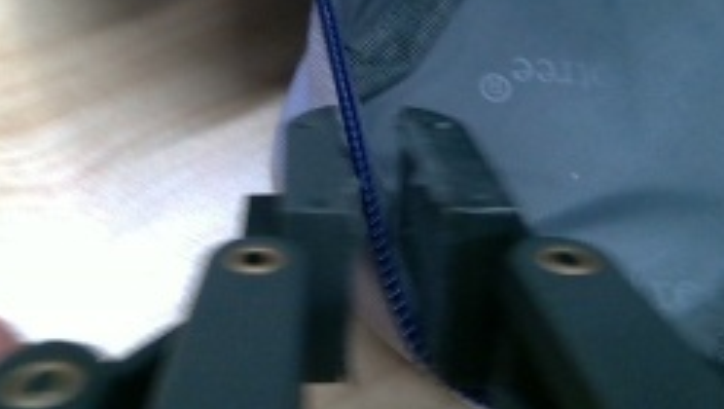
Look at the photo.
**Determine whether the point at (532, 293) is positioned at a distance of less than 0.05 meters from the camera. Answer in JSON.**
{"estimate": false}

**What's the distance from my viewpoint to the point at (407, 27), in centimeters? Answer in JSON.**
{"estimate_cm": 13.0}

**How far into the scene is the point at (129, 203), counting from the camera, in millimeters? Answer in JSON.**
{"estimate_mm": 126}

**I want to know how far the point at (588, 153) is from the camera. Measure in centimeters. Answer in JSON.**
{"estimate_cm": 12.7}

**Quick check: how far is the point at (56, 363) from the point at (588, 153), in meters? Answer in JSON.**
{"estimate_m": 0.103}

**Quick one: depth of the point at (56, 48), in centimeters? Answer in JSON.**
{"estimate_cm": 13.4}

